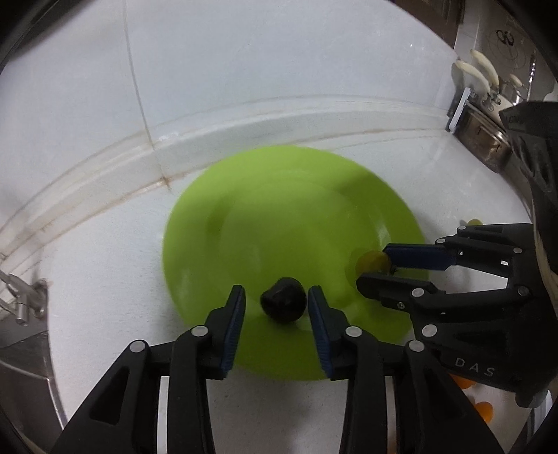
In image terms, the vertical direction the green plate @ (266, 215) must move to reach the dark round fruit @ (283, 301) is down.
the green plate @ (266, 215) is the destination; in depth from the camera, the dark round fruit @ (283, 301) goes farther
